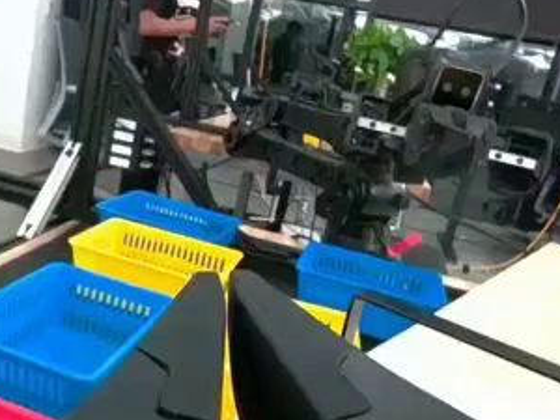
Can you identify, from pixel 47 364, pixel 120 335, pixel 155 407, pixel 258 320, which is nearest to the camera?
pixel 155 407

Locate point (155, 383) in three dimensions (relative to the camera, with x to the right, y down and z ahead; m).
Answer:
(-0.013, 0.019, 0.065)

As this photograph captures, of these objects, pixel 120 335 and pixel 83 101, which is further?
pixel 83 101

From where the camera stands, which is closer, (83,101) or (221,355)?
(221,355)

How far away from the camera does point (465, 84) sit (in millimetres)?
641

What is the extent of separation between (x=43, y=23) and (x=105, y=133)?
290.0 centimetres

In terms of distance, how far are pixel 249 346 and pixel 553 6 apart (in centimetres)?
368.3

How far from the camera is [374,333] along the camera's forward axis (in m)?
0.634

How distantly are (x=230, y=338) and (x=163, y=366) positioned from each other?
0.086 feet

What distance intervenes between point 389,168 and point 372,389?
2.250 feet

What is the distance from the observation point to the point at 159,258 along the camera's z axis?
0.664 m

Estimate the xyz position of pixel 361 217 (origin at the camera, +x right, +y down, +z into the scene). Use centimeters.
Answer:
(9.7, 0.9, 78.4)

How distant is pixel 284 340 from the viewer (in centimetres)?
7.8

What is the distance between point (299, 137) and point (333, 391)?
76.4 cm

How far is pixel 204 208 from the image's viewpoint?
85.1cm

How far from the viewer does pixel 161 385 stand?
0.212 feet

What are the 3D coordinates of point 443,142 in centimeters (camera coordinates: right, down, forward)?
(15.1, -6.3, 60.4)

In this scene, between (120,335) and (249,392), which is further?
(120,335)

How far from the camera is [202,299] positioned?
3.58 inches

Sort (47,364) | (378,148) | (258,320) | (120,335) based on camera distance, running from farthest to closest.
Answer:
(378,148) → (120,335) → (47,364) → (258,320)

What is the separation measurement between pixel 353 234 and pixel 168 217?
240 mm

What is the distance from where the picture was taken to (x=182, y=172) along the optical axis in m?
0.842

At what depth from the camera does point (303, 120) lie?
2.669ft
